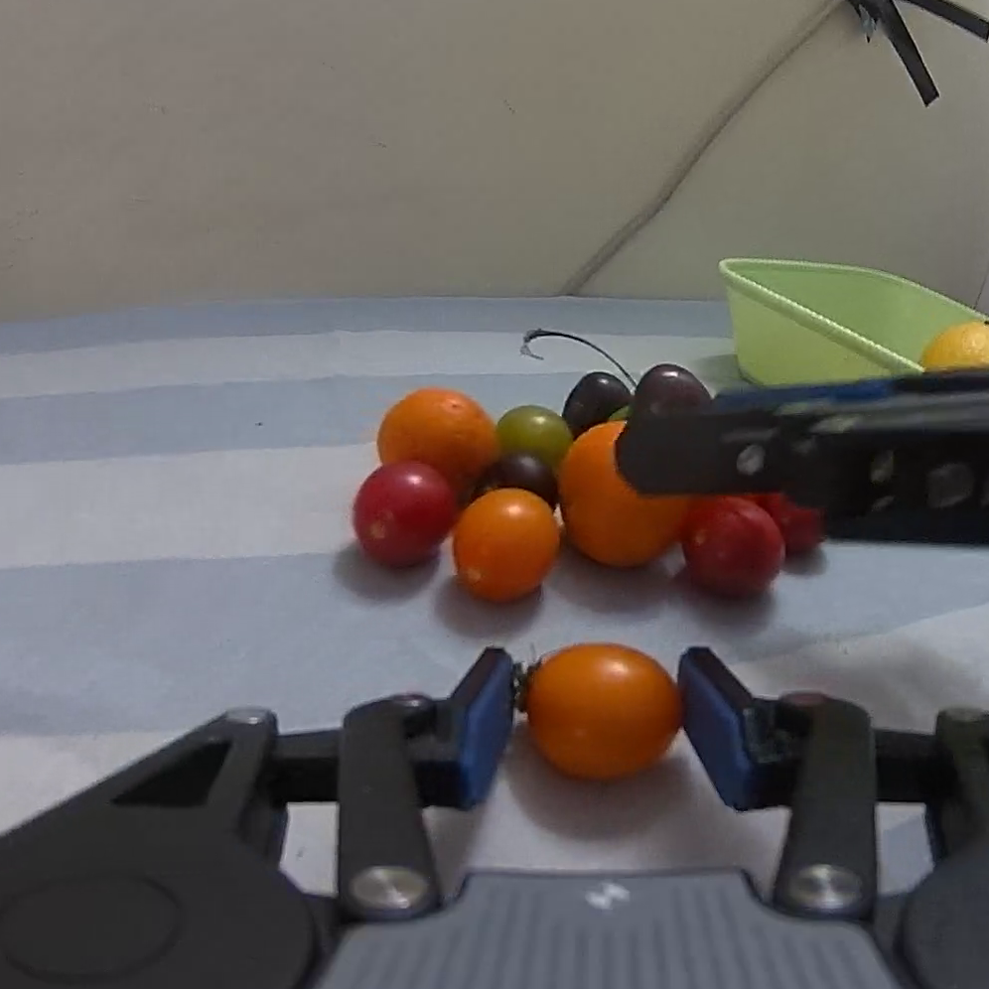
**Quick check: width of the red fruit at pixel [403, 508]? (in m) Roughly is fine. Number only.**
0.03

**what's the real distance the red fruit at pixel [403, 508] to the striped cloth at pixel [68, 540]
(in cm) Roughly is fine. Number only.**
11

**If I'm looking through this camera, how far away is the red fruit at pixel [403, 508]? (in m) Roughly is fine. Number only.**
0.20

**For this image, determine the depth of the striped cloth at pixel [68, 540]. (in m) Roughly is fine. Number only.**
0.18

